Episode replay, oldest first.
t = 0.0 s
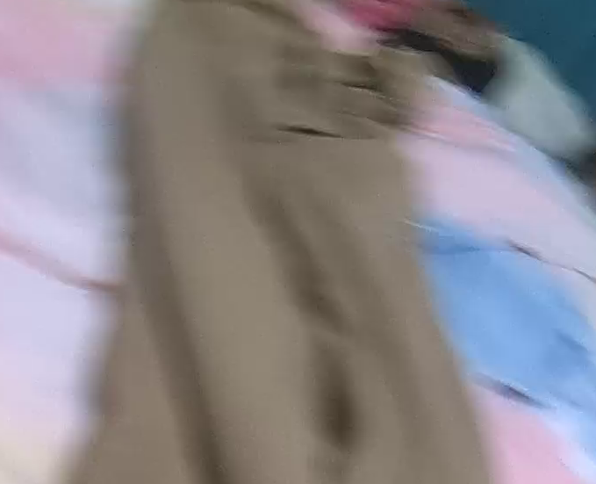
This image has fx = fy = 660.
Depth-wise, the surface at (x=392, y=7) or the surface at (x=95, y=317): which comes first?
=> the surface at (x=95, y=317)
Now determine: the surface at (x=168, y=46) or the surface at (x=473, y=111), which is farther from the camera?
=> the surface at (x=473, y=111)
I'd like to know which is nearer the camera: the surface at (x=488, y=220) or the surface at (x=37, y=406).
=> the surface at (x=37, y=406)
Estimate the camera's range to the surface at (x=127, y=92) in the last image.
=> 34.3 centimeters
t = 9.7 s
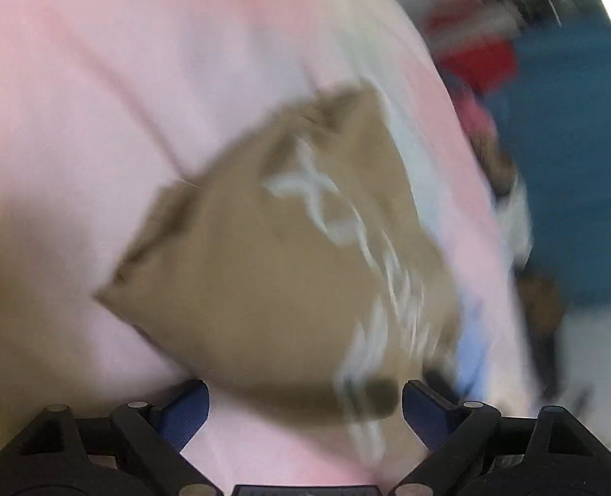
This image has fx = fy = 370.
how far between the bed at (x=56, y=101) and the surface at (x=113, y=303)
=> 7.6 centimeters
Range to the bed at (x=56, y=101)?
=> 10.2 centimeters
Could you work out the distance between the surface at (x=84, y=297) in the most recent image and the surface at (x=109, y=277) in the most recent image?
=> 1.1 centimeters
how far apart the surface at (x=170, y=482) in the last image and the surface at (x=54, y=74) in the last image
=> 13.6 centimeters
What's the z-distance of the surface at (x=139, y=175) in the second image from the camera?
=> 12.5 centimeters
